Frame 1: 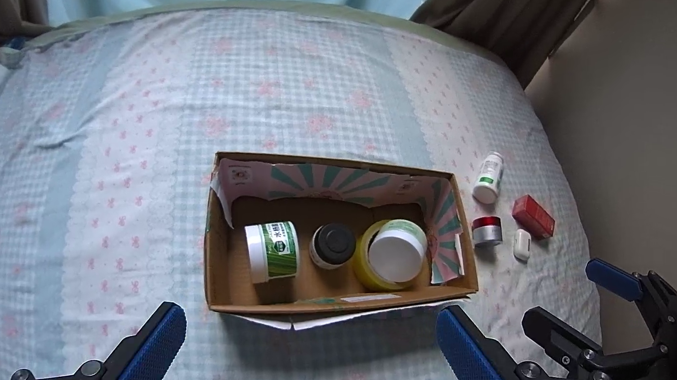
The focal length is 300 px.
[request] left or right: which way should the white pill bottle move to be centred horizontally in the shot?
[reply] Left.
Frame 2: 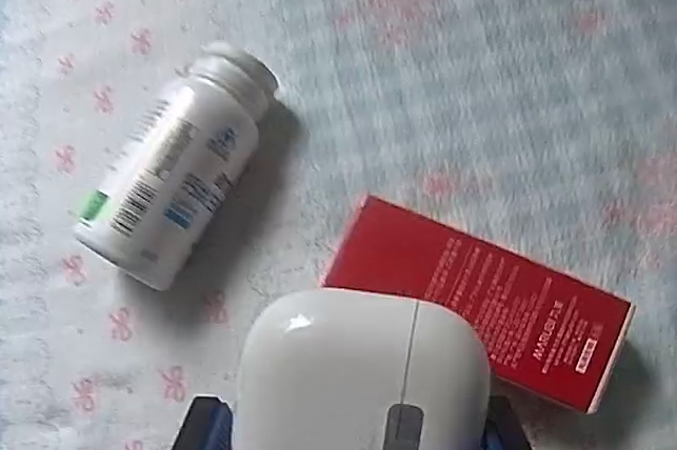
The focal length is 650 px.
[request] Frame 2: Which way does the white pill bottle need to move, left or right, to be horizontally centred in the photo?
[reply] Right.
